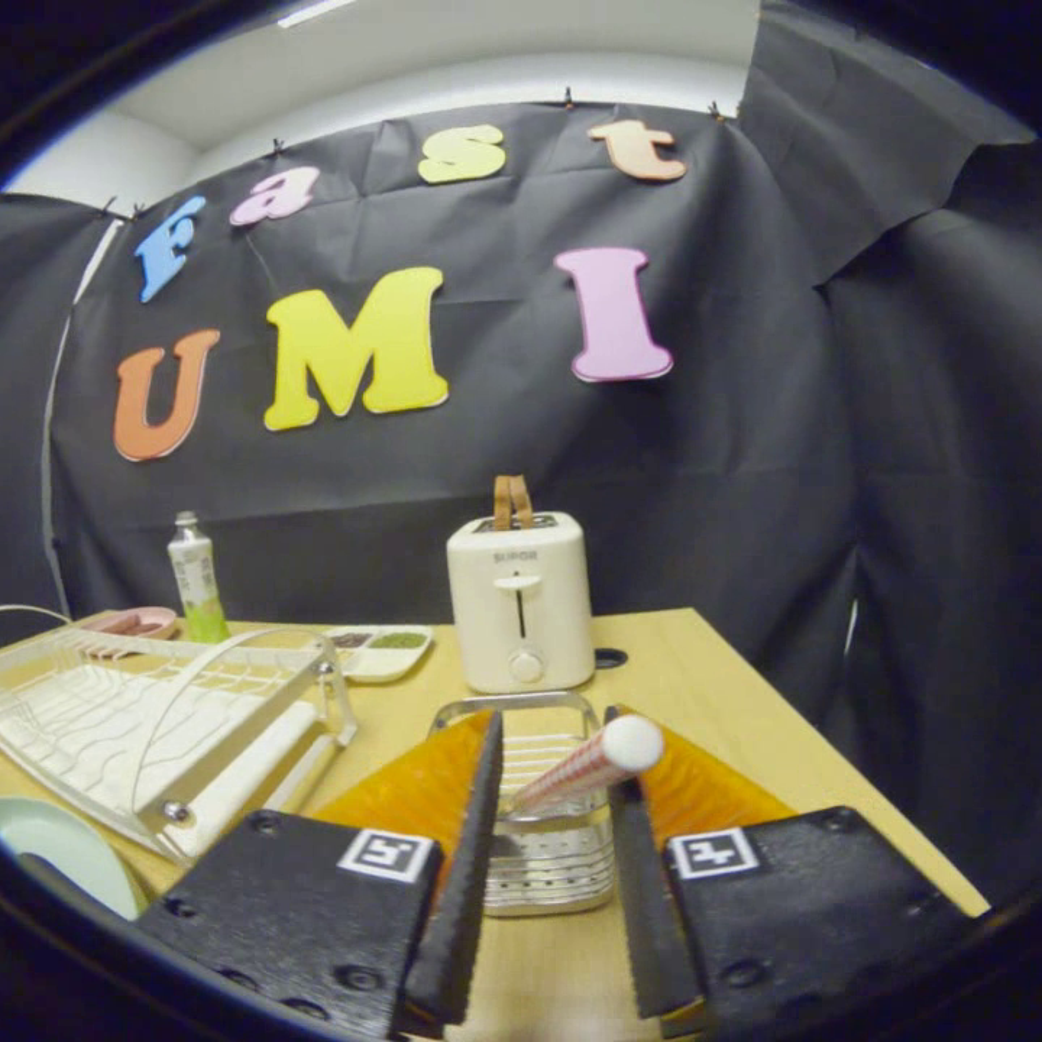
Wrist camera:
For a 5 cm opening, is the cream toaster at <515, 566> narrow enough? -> No.
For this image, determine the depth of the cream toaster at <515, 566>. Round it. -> Estimated at 15 in.
